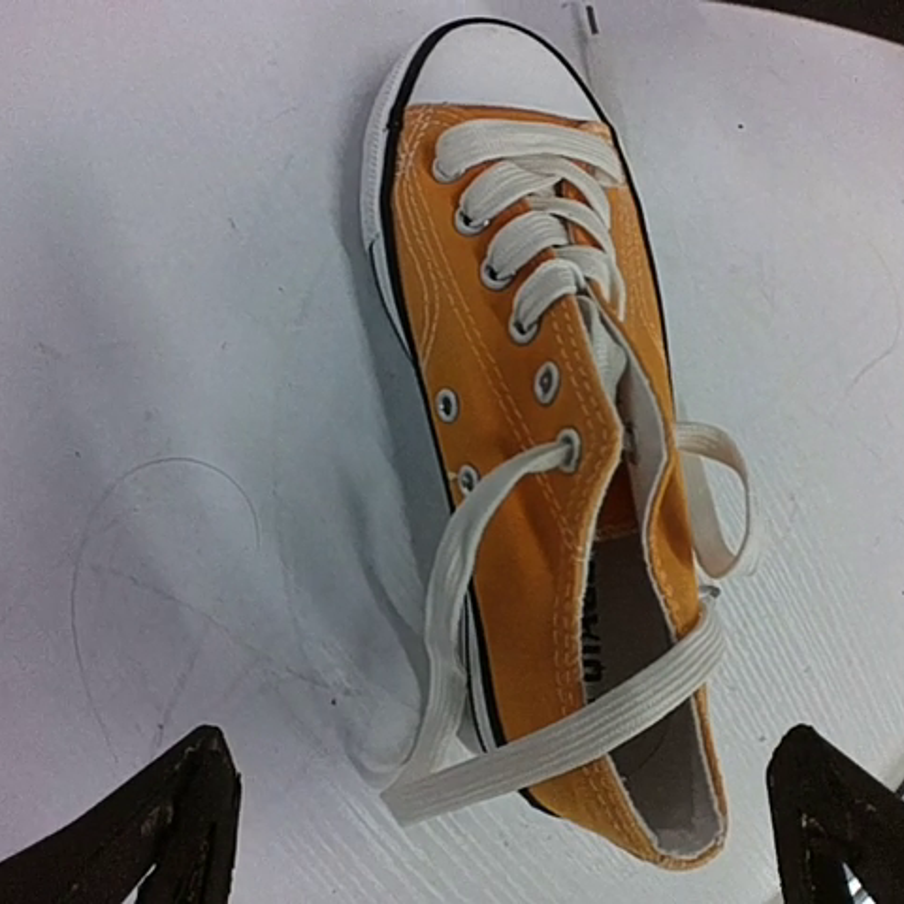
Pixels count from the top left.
What's the camera's distance to the shoe at pixel (x=573, y=631)? Use m. Tell me briefly.
Answer: I'd estimate 0.131 metres.
Is the gripper pointing at the shoe at pixel (x=573, y=631) tightly enough, meaning within 0.025 metres?
Answer: Yes
